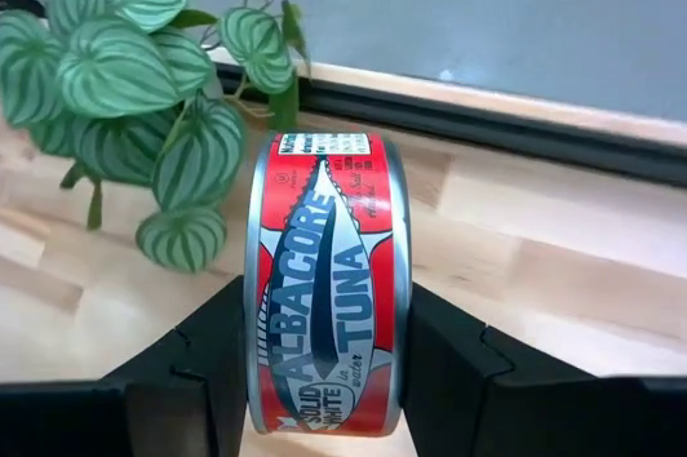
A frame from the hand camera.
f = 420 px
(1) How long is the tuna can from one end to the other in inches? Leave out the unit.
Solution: 2.8
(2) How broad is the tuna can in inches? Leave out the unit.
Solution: 1.3
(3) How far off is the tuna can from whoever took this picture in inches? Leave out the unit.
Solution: 3.4
